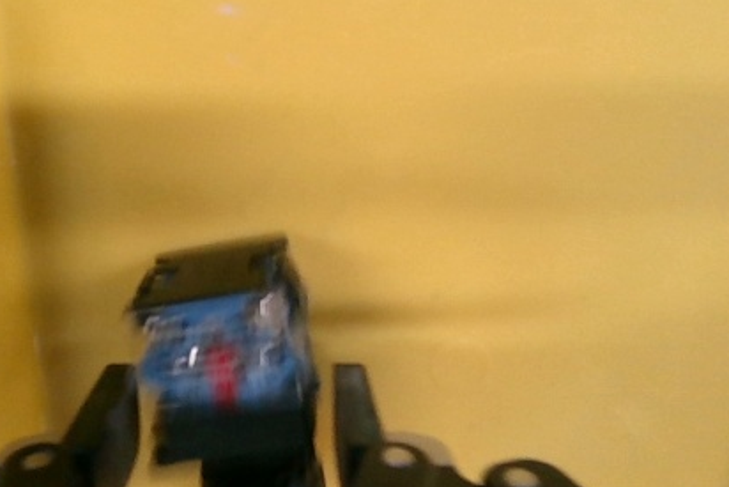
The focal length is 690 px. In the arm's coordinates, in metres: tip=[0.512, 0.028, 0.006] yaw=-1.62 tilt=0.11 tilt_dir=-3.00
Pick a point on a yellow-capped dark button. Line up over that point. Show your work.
Yellow-capped dark button: at (222, 362)
Going straight down, the gripper lands at: (220, 418)
Error right in the image ≈ 0.002 m
Error up in the image ≈ 0.027 m
Image right, in the arm's axes = (cos(yaw), sin(yaw)) = (cos(-1.62), sin(-1.62)) = (-0.049, -0.999)
Image up, in the arm's axes = (-sin(yaw), cos(yaw)) = (0.999, -0.049)
Move = error right · image right + error up · image up = 0.002 · (-0.049, -0.999) + 0.027 · (0.999, -0.049) = (0.027, -0.003) m
New position = tip + move = (0.512, 0.028) + (0.027, -0.003) = (0.539, 0.025) m
Length of the move = √(0.027² + (-0.003)²) = 0.027 m
Lined up before the move (within 0.02 m)? 0.027 ≥ 0.02, so no
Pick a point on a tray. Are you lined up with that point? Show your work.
Tray: at (491, 96)
Going straight down, the gripper lands at: (220, 418)
Error right in the image ≈ 0.064 m
Error up in the image ≈ 0.075 m
Image right, in the arm's axes = (cos(yaw), sin(yaw)) = (cos(-1.62), sin(-1.62)) = (-0.049, -0.999)
Image up, in the arm's axes = (-sin(yaw), cos(yaw)) = (0.999, -0.049)
Move = error right · image right + error up · image up = 0.064 · (-0.049, -0.999) + 0.075 · (0.999, -0.049) = (0.072, -0.068) m
New position = tip + move = (0.512, 0.028) + (0.072, -0.068) = (0.584, -0.040) m
Length of the move = √(0.072² + (-0.068)²) = 0.099 m
Lined up (within 0.02 m)? 0.099 ≥ 0.02, so no
